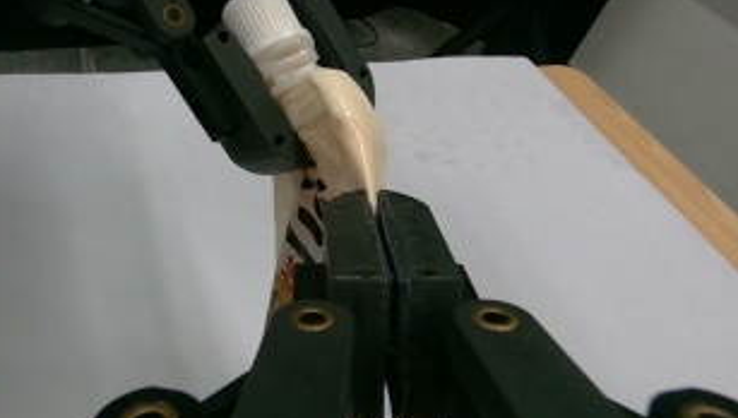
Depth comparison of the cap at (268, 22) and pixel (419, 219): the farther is the cap at (268, 22).
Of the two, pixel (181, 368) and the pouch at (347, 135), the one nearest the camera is the pouch at (347, 135).
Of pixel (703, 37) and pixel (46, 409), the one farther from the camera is pixel (703, 37).
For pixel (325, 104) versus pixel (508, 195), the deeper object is pixel (508, 195).
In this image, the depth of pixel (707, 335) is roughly 33.9 centimetres.
